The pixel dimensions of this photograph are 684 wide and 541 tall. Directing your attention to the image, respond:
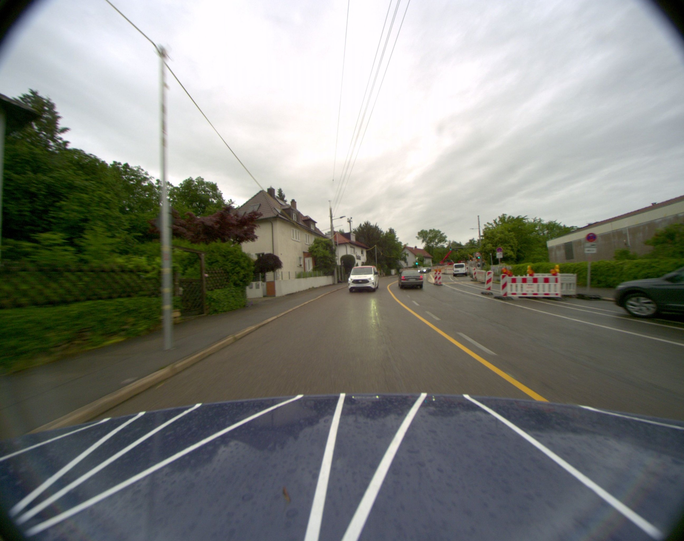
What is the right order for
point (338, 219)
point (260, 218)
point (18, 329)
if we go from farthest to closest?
point (338, 219) → point (260, 218) → point (18, 329)

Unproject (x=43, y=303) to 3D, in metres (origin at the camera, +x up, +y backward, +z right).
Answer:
(-0.58, -4.70, -5.86)

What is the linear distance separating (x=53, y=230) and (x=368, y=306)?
15161 millimetres

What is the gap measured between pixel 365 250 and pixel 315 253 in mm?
25154

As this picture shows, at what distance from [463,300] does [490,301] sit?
46.4 inches

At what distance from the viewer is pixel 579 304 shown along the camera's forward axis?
31.3 feet

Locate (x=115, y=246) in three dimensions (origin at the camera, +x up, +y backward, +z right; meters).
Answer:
(0.72, -6.40, -6.06)

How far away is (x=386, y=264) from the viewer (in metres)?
51.2

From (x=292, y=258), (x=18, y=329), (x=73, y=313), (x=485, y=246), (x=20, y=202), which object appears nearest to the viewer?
(x=18, y=329)

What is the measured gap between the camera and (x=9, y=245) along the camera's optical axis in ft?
28.7

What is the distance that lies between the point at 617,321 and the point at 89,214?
19.8m

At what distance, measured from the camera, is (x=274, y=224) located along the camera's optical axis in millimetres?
23032

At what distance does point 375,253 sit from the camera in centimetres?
5078

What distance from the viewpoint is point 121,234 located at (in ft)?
36.0

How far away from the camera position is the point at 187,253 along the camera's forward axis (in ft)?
27.3

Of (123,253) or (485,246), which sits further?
(485,246)

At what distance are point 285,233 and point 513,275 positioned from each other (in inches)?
879

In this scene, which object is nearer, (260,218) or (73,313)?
(73,313)

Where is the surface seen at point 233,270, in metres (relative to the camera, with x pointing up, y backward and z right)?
(0.14, -10.66, -4.88)

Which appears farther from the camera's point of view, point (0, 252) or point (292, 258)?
point (292, 258)

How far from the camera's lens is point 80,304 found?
215 inches

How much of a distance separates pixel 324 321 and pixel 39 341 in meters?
6.26

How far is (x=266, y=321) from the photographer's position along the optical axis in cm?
822
